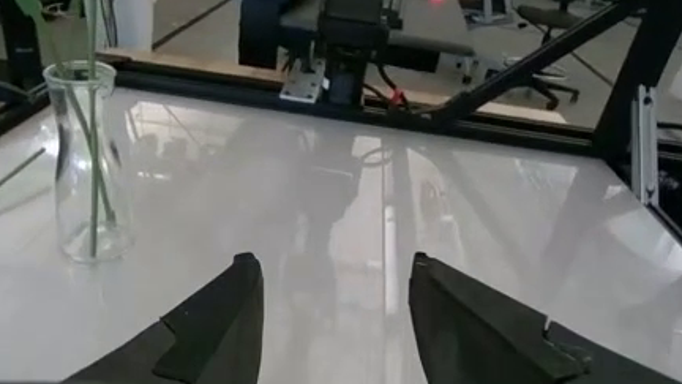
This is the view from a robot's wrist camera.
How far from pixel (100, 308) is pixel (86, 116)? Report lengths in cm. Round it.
Approximately 13 centimetres.
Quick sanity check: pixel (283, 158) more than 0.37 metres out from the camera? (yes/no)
Yes.
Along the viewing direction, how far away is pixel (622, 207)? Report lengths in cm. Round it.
60 centimetres, roughly.
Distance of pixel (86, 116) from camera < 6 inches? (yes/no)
No.
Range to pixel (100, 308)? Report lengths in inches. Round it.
Depth: 14 inches.
